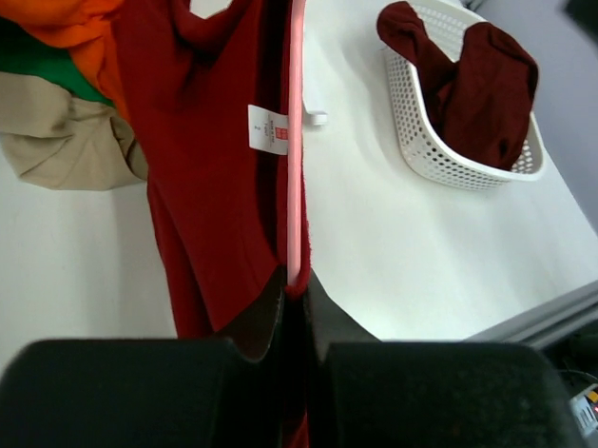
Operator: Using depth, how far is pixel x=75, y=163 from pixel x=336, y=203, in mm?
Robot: Around 302 mm.
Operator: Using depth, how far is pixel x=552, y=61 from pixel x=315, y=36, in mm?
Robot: Around 546 mm.
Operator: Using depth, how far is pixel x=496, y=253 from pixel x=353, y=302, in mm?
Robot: Around 278 mm.
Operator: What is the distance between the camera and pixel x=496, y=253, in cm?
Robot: Estimated at 57.0 cm.
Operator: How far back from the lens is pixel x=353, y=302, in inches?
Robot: 17.5 in or so.
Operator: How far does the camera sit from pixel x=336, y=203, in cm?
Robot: Somewhere near 49.3 cm.
